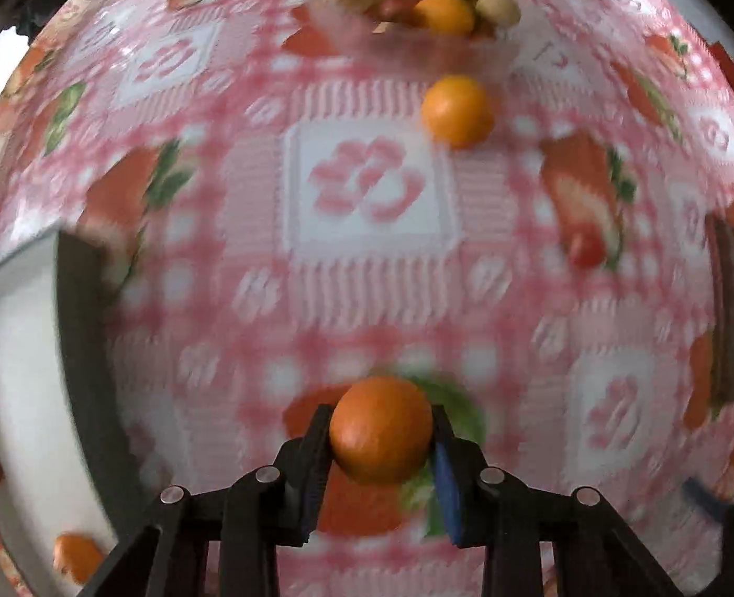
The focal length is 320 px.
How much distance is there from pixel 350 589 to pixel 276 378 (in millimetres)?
118

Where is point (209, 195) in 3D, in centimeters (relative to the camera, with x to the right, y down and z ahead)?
(-7.3, -4.9, 13.3)

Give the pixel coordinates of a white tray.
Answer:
(21, 370)

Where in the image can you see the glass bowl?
(429, 10)

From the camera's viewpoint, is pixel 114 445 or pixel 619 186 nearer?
pixel 114 445

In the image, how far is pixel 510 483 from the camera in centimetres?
6.4

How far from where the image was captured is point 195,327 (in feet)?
0.416

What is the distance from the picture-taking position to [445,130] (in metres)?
0.126

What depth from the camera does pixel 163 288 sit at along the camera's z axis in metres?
0.128

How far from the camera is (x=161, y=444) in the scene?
0.119 metres

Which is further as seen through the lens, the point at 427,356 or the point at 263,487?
the point at 427,356

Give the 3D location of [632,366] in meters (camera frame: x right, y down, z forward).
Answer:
(0.148, 0.034, 0.132)

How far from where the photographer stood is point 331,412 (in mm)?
104

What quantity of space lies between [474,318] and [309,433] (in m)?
0.082

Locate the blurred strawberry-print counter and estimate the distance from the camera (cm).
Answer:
(377, 266), 13.3 cm

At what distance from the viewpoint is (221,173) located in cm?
13.5

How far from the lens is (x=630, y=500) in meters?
0.123

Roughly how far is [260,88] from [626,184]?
0.221 meters

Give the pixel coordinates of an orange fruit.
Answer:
[76, 556]

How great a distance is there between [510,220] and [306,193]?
0.307 feet
